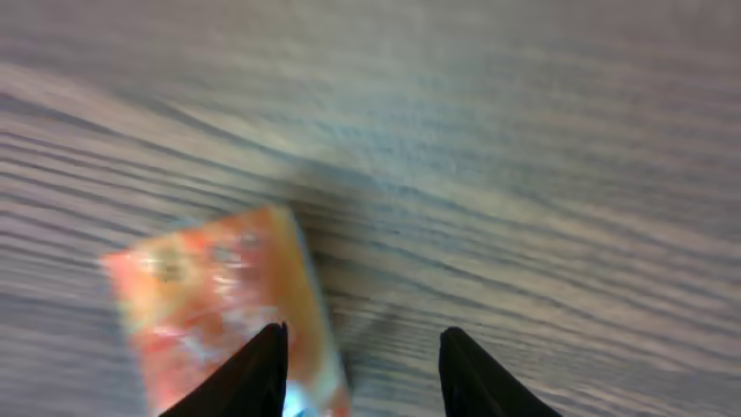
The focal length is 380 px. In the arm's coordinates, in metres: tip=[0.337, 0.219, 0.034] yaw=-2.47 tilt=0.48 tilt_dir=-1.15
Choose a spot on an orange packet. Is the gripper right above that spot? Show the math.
Orange packet: at (208, 289)
Where the gripper would land: (354, 309)
Error right in the image ≈ -0.043 m
Error up in the image ≈ 0.012 m
Image right, in the arm's axes = (cos(yaw), sin(yaw)) = (cos(-2.47), sin(-2.47)) = (-0.783, -0.622)
Image up, in the arm's axes = (-sin(yaw), cos(yaw)) = (0.622, -0.783)
Move = error right * image right + error up * image up = -0.043 * (-0.783, -0.622) + 0.012 * (0.622, -0.783) = (0.041, 0.017) m
Target = tip + move = (0.337, 0.219) + (0.041, 0.017) = (0.378, 0.236) m
Distance to move = sqrt(0.041^2 + 0.017^2) = 0.044 m
Lined up (within 0.02 m)? 0.044 >= 0.02, so no
